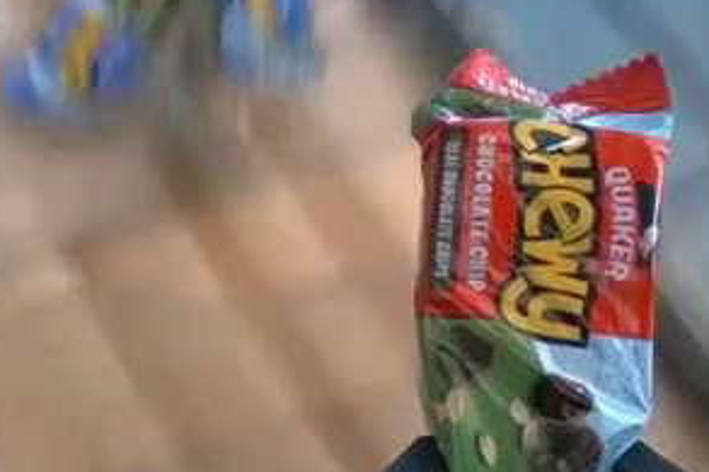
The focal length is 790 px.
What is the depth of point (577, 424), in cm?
9.4
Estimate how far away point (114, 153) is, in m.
0.302
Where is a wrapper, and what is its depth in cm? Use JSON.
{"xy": [540, 163], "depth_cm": 10.7}
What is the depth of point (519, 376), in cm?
9.7
